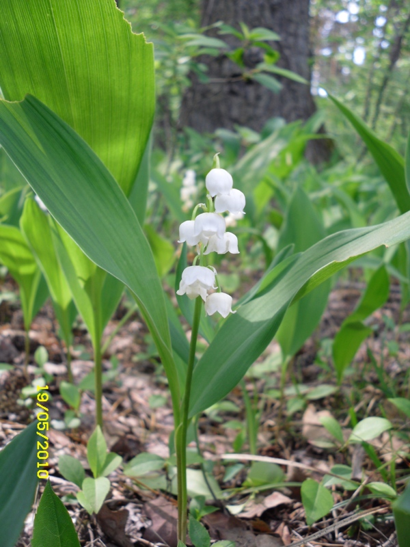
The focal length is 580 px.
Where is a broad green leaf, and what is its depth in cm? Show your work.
Pixel: (314, 301)
Edge pixels: (292, 355), (301, 188)
Size in pixels = √((301 − 292)² + (355 − 188)²) = 167 px
Actual size ≈ 12.1 cm
Depth = focal length × actual size ÷ size in pixels = 580 × 12.1 ÷ 167 = 42.0 cm
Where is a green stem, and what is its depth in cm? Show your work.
Pixel: (184, 430)
Edge pixels: (180, 539), (198, 297)
Size in pixels = √((198 − 180)² + (539 − 297)²) = 243 px
Actual size ≈ 11.8 cm
Depth = focal length × actual size ÷ size in pixels = 580 × 11.8 ÷ 243 = 28.2 cm
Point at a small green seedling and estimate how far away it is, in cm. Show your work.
Pixel: (98, 469)
Edge pixels: (87, 511), (98, 425)
Size in pixels = √((98 − 87)² + (511 − 425)²) = 87 px
Actual size ≈ 4.6 cm
Depth = focal length × actual size ÷ size in pixels = 580 × 4.6 ÷ 87 = 30.7 cm
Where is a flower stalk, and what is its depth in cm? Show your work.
Pixel: (202, 293)
Edge pixels: (178, 537), (219, 159)
Size in pixels = √((219 − 178)² + (537 − 159)²) = 380 px
Actual size ≈ 16.6 cm
Depth = focal length × actual size ÷ size in pixels = 580 × 16.6 ÷ 380 = 25.3 cm
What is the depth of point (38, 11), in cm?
27.2
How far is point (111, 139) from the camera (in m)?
0.317
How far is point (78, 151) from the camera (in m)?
0.271
